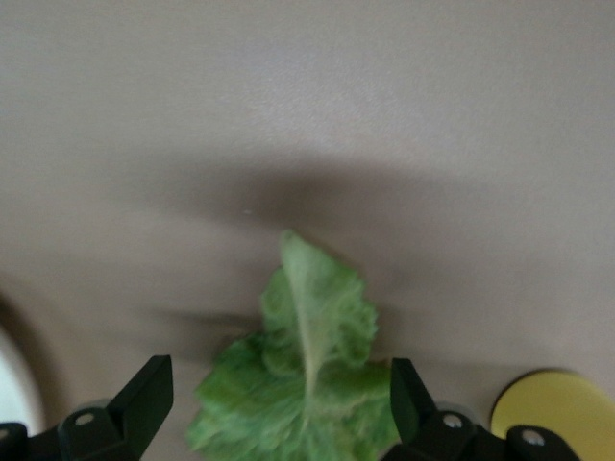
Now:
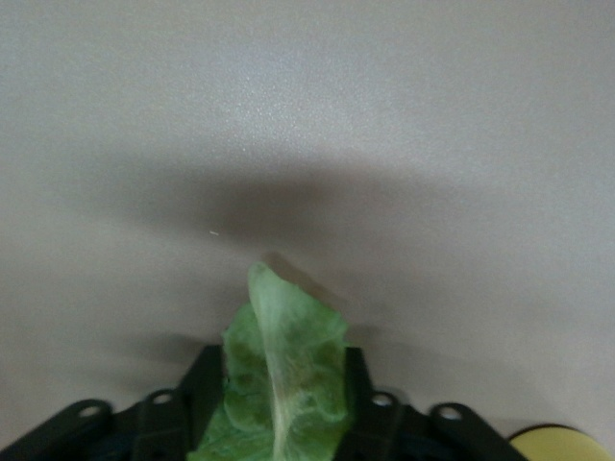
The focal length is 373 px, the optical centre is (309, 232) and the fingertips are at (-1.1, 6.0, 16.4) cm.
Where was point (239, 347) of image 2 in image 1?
[273, 306]
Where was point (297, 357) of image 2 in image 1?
[322, 310]
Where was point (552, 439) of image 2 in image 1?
[549, 383]
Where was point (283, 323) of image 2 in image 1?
[310, 280]
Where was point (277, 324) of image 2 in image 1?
[304, 281]
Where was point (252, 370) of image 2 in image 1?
[285, 324]
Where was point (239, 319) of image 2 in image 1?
[273, 282]
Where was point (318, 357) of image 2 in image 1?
[340, 310]
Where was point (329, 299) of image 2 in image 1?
[348, 265]
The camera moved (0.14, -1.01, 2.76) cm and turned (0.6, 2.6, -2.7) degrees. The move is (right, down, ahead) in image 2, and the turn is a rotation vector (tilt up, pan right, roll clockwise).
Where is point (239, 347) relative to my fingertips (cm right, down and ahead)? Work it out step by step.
Same point in image 1: (273, 306)
Lens distortion: small
Corrected for the turn = (273, 306) rotated by (-0.6, -2.6, 2.7) degrees = (252, 308)
Parallax in y = 308 - 347 = -39 px
Pixels from centre = 308 - 232 = 76 px
Depth = (focal length * move down - pixels from centre * move ahead) / parallax = (373 * (-1.01) - 76 * 2.76) / (-39) = (-376.73 - 209.76) / (-39) = -586.49 / (-39) = 15.0 cm
Right of the camera = (x - centre x) * depth / focal length = (239 - 309) * 15.0 / 373 = -2.8 cm
Down from the camera = (y - centre y) * depth / focal length = (347 - 232) * 15.0 / 373 = 4.6 cm
Offset = (right, down, depth) - fingertips = (-2.8, 4.6, 15.0) - (-1.1, 6.0, 16.4) = (-1.7, -1.4, -1.4) cm
Is that point where the fingertips would close? maybe
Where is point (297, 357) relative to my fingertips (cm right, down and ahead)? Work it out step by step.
Same point in image 1: (322, 310)
Lens distortion: small
Corrected for the turn = (322, 310) rotated by (-0.6, -2.6, 2.7) degrees = (301, 314)
Parallax in y = 314 - 357 = -43 px
Pixels from centre = 314 - 232 = 82 px
Depth = (focal length * move down - pixels from centre * move ahead) / parallax = (373 * (-1.01) - 82 * 2.76) / (-43) = (-376.73 - 226.32) / (-43) = -603.05 / (-43) = 14.0 cm
Right of the camera = (x - centre x) * depth / focal length = (297 - 309) * 14.0 / 373 = -0.5 cm
Down from the camera = (y - centre y) * depth / focal length = (357 - 232) * 14.0 / 373 = 4.7 cm
Offset = (right, down, depth) - fingertips = (-0.5, 4.7, 14.0) - (-1.1, 6.0, 16.4) = (0.6, -1.3, -2.4) cm
Is that point where the fingertips would close? maybe
